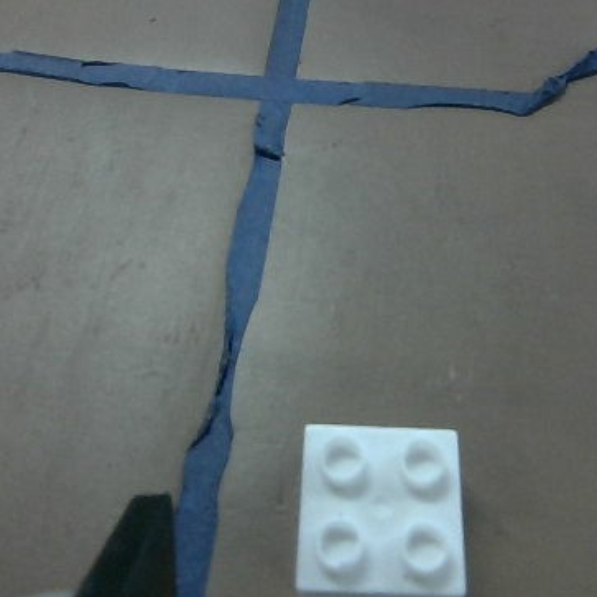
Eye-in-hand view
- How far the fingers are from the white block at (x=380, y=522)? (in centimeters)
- 1.2 centimeters
